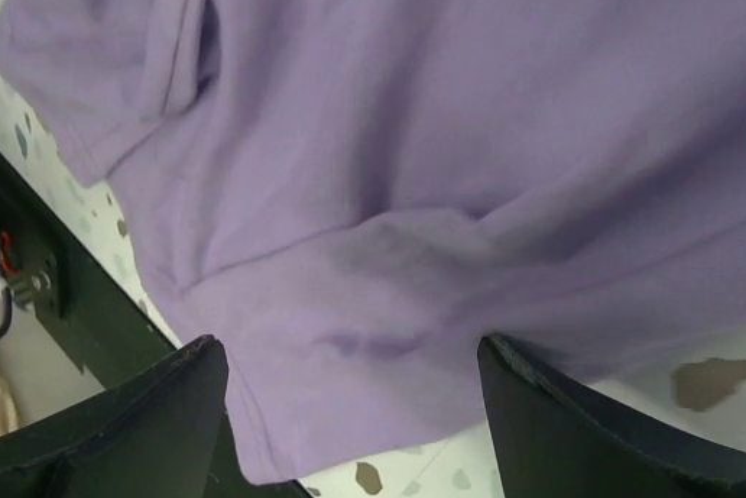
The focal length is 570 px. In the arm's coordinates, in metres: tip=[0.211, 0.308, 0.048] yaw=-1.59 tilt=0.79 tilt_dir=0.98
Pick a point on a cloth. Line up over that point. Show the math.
Cloth: at (383, 145)
Where the gripper would land: (425, 296)
Error right in the image ≈ -0.016 m
Error up in the image ≈ 0.044 m
Image right, in the arm's axes = (cos(yaw), sin(yaw)) = (cos(-1.59), sin(-1.59)) = (-0.019, -1.000)
Image up, in the arm's axes = (-sin(yaw), cos(yaw)) = (1.000, -0.019)
Move = error right · image right + error up · image up = -0.016 · (-0.019, -1.000) + 0.044 · (1.000, -0.019) = (0.044, 0.015) m
Target = tip + move = (0.211, 0.308) + (0.044, 0.015) = (0.255, 0.323) m
Length of the move = √(0.044² + 0.015²) = 0.046 m
Lined up before the move (within 0.02 m)? 0.046 ≥ 0.02, so no
